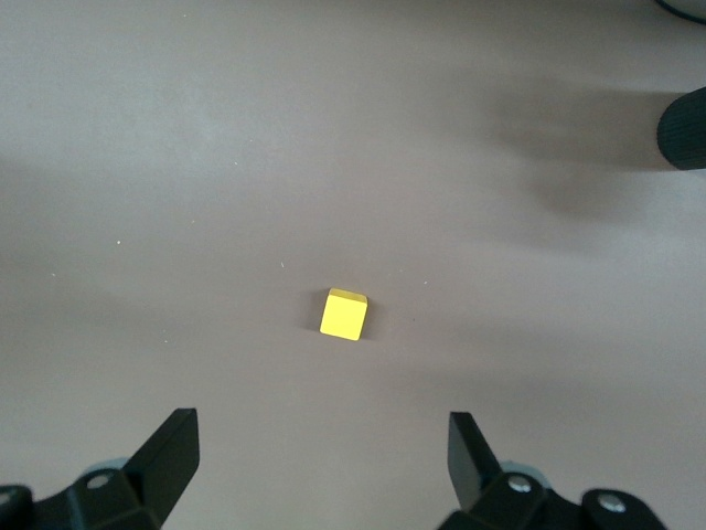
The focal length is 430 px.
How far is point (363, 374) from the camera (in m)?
0.589
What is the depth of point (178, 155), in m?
0.549
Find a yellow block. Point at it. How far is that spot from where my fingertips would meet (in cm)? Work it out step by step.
Where the fingertips would meet: at (327, 422), depth ≈ 16.4 cm
Yellow block: at (344, 311), depth ≈ 53.2 cm
Forward = object depth - fingertip depth = 53.2 - 16.4 = 36.8 cm
Right of the fingertips ≈ -0.3 cm
Down from the fingertips ≈ -0.4 cm
Straight-line distance = √(forward² + right² + down²) = √(36.8² + (-0.3)² + (-0.4)²) = 36.8 cm
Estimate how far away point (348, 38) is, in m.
0.525
